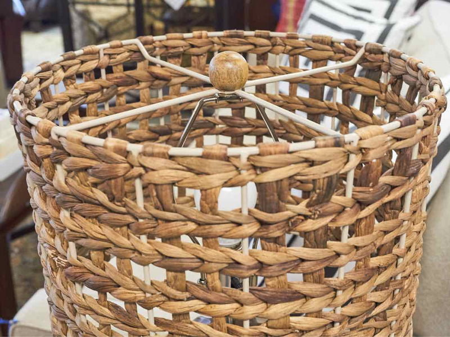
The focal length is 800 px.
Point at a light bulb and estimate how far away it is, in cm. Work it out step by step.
Pixel: (230, 204)
Endpoints: (219, 244), (250, 181)
Span in pixels = sqrt((250 - 219)^2 + (244 - 181)^2) = 70 px
True span ≈ 6.7 cm
Depth = focal length * true span / span in pixels = 800 * 6.7 / 70 = 76.6 cm
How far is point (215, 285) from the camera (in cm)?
56.6
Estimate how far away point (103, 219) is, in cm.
56.4
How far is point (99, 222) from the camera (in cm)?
57.0
